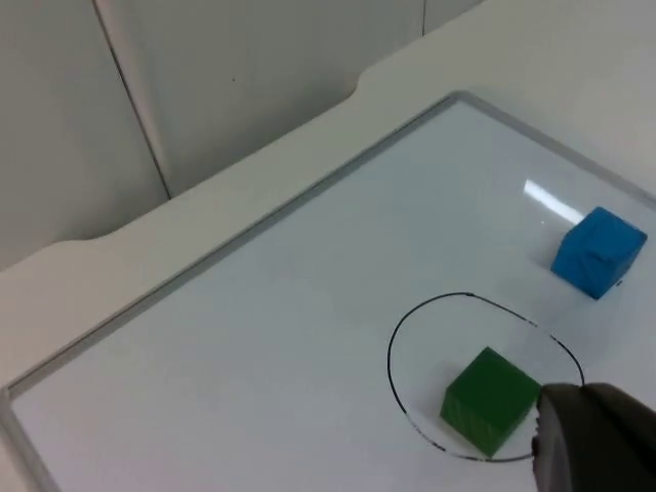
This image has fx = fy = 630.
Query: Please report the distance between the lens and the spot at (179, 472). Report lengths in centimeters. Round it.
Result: approximately 48 cm
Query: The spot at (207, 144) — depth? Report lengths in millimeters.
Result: approximately 707 mm
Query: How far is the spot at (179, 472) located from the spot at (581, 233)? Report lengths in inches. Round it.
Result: approximately 15 in
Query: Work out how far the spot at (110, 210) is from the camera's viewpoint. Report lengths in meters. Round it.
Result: approximately 0.67 m
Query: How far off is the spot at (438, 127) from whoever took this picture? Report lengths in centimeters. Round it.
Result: approximately 71 cm
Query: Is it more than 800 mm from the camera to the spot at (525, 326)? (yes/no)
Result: no
